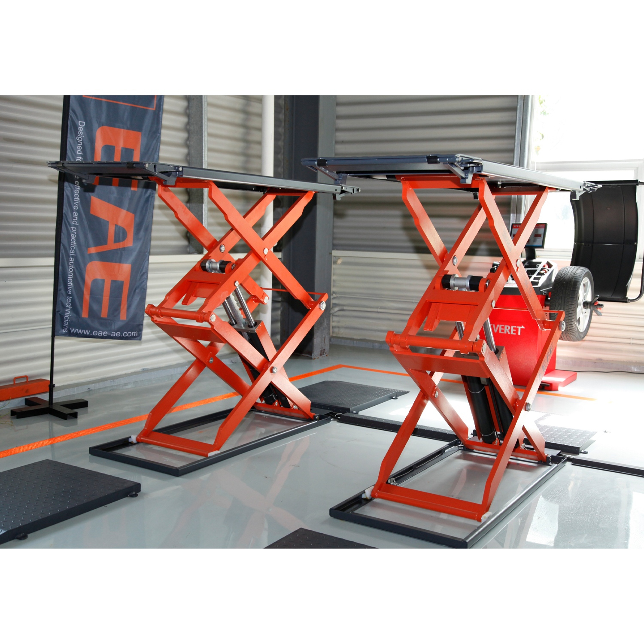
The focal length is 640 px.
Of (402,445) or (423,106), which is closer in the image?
(402,445)

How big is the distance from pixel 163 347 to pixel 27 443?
2.33m

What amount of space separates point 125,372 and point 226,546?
362 centimetres

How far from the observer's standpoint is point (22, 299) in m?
5.25

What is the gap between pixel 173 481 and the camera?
378 cm

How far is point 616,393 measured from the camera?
6.23m

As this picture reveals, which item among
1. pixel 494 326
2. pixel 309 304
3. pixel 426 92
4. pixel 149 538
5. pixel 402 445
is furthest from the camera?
pixel 426 92

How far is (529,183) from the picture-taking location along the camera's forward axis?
3.61 m

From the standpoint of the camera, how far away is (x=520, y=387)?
20.4 ft

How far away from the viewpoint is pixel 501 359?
12.1 ft

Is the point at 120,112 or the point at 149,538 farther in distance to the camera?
the point at 120,112

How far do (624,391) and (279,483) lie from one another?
4.11 metres

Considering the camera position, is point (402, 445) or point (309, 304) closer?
point (402, 445)

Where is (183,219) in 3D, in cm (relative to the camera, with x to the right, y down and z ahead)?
(-92, -69, 428)

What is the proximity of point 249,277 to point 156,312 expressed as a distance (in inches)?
26.8

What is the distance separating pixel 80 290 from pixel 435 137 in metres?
4.93

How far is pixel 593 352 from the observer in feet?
24.5

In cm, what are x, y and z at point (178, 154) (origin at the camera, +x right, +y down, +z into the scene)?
(-149, -174, 667)

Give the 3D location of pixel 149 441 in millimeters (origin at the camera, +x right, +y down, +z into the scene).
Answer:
(-1178, 818, 4379)

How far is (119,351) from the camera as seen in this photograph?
6.19 meters

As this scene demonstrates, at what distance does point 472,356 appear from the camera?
3.42 meters

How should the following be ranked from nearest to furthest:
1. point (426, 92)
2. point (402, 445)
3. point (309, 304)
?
point (402, 445), point (309, 304), point (426, 92)

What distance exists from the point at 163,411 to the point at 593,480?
9.30 ft
